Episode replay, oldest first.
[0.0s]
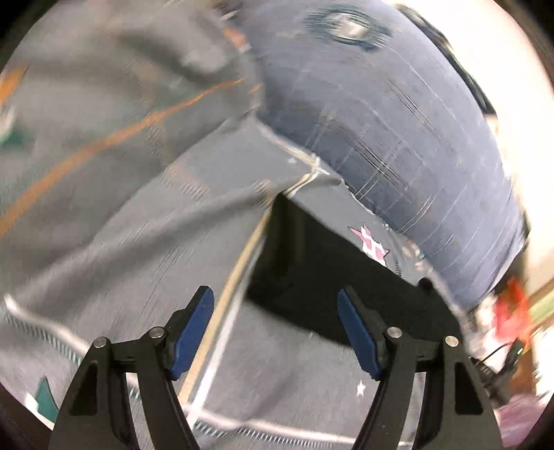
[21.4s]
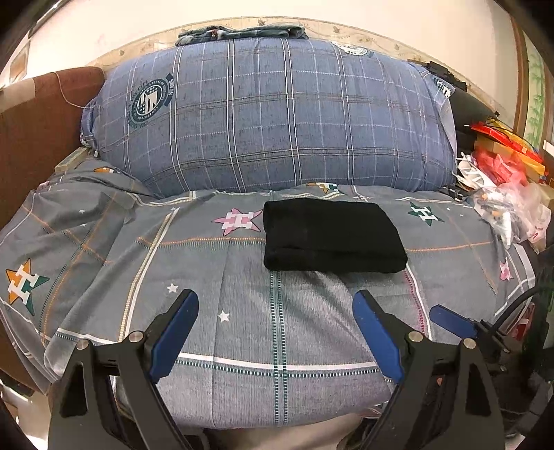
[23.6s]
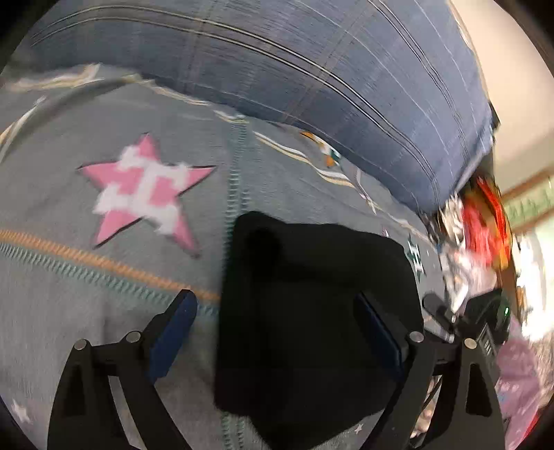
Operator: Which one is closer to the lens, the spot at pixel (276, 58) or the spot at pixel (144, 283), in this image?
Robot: The spot at pixel (144, 283), it seems.
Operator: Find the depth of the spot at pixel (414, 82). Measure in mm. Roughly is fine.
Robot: Somewhere near 230 millimetres.
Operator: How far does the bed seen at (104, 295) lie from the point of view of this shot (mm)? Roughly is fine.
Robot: Somewhere near 72 millimetres.
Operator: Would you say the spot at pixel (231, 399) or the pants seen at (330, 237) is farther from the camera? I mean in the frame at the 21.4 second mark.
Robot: The pants seen at (330, 237) is farther.
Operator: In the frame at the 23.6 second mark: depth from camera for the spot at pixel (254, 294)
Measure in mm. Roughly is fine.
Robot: About 118 millimetres from the camera.
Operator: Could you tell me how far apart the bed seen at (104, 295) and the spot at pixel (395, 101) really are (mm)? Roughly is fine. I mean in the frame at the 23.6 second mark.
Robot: Straight line: 407 millimetres.
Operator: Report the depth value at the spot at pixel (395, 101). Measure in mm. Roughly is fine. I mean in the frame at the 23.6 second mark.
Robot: Somewhere near 256 millimetres.
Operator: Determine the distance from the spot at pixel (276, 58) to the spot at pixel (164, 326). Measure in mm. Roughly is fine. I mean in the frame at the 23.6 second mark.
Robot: About 271 millimetres, straight-line.
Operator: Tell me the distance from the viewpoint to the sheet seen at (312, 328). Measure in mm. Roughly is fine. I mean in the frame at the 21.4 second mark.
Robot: 247 millimetres.
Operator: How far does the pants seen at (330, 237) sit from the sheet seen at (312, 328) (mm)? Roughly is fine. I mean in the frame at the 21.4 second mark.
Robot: I get 126 millimetres.
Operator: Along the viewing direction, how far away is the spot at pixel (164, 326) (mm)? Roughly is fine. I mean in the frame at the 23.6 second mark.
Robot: The camera is 71 millimetres from the spot at pixel (164, 326).
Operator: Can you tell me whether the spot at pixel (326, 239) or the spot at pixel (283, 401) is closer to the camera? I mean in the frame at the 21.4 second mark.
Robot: The spot at pixel (283, 401), by the look of it.
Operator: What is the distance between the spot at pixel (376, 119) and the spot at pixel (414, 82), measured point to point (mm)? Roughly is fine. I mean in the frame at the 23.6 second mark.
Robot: I get 105 millimetres.
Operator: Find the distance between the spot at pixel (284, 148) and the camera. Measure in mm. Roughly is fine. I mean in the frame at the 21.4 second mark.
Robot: Depth: 518 millimetres.
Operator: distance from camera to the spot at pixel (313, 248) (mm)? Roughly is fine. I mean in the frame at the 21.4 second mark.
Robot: That's 271 millimetres.
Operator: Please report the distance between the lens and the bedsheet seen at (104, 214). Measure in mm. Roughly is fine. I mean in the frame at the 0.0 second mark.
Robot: Looks like 117 millimetres.
